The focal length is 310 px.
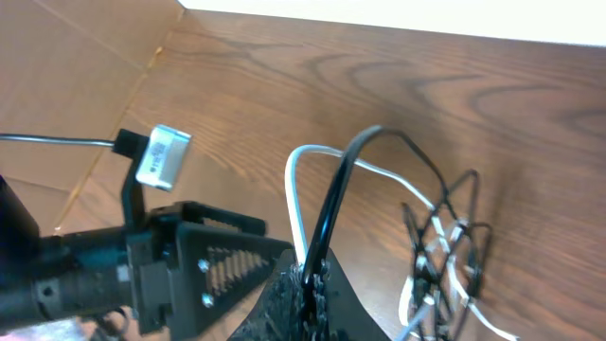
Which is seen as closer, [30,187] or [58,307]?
[58,307]

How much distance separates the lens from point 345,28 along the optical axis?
58.3 centimetres

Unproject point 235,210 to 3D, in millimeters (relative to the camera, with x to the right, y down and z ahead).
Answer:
(-119, 77, 567)

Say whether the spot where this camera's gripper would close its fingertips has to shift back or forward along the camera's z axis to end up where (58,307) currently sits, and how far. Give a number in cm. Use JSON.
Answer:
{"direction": "forward", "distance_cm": 8.7}

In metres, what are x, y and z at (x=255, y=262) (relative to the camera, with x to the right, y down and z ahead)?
(-0.029, 0.060, 0.195)

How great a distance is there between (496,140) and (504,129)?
0.060 ft

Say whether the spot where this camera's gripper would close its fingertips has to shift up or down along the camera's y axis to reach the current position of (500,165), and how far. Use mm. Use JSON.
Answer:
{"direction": "up", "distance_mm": 40}

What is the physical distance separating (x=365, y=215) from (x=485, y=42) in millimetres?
314

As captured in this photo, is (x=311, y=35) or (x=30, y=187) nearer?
(x=311, y=35)

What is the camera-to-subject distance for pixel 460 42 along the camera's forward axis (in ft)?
1.543

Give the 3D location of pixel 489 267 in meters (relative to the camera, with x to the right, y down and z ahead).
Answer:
(0.227, 0.118, 0.365)

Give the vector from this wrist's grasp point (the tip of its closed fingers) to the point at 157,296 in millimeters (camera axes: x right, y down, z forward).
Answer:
(-82, 39, 82)

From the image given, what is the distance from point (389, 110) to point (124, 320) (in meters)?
0.643

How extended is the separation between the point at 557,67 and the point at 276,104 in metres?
0.433

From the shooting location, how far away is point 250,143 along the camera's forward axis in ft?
1.979

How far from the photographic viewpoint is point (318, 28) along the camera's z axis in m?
0.616

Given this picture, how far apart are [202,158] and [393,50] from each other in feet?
1.406

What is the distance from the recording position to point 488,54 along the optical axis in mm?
446

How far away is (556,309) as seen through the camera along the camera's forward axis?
0.327m

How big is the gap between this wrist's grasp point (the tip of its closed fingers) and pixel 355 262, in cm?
36.7

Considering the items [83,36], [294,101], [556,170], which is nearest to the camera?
[556,170]

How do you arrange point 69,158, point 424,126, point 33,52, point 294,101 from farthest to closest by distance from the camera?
point 69,158 > point 33,52 > point 294,101 > point 424,126

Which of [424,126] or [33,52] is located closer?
[424,126]

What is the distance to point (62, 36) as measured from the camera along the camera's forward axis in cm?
72.0

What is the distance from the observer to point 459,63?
18.13 inches

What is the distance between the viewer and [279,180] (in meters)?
0.543

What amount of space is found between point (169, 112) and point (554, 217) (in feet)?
2.501
